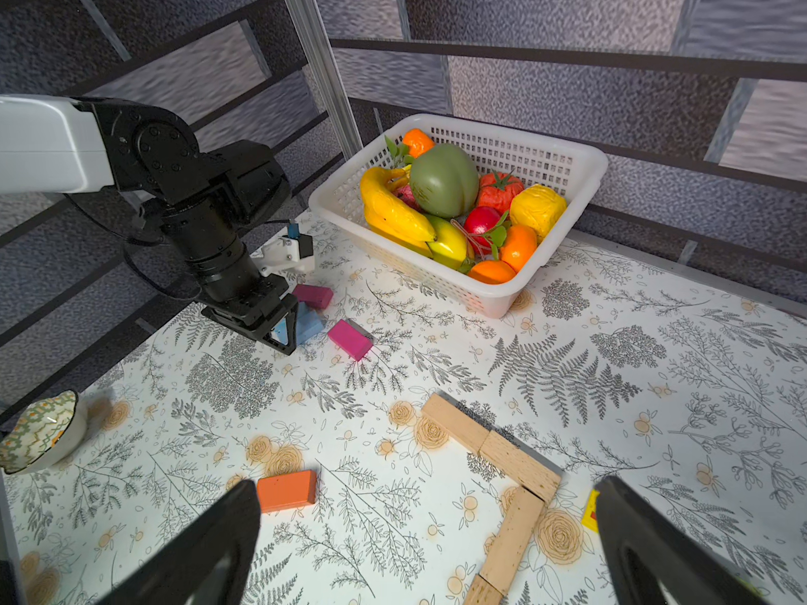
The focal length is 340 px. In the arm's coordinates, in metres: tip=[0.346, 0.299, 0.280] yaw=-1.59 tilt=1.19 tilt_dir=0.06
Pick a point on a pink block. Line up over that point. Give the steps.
Pink block: pixel (343, 334)
Going straight down, the gripper lands at: (481, 580)
Error right in the image: about -0.163 m
Error up in the image: about 0.250 m
Image right, in the arm's axes = (cos(yaw), sin(yaw)) = (cos(-1.59), sin(-1.59)) = (-0.019, -1.000)
Image up, in the arm's axes = (-sin(yaw), cos(yaw)) = (1.000, -0.019)
Move = error right * image right + error up * image up = -0.163 * (-0.019, -1.000) + 0.250 * (1.000, -0.019) = (0.253, 0.158) m
Target = tip + move = (0.346, 0.299) + (0.253, 0.158) = (0.599, 0.457) m
Length of the move = sqrt(0.253^2 + 0.158^2) = 0.298 m
Lined up to begin with (within 0.02 m)? 0.298 >= 0.02, so no
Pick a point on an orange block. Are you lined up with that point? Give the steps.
Orange block: pixel (285, 491)
Going straight down, the gripper lands at: (481, 580)
Error right in the image: about -0.197 m
Error up in the image: about 0.069 m
Image right, in the arm's axes = (cos(yaw), sin(yaw)) = (cos(-1.59), sin(-1.59)) = (-0.019, -1.000)
Image up, in the arm's axes = (-sin(yaw), cos(yaw)) = (1.000, -0.019)
Move = error right * image right + error up * image up = -0.197 * (-0.019, -1.000) + 0.069 * (1.000, -0.019) = (0.073, 0.196) m
Target = tip + move = (0.346, 0.299) + (0.073, 0.196) = (0.419, 0.495) m
Length of the move = sqrt(0.073^2 + 0.196^2) = 0.209 m
Lined up (within 0.02 m)? 0.209 >= 0.02, so no
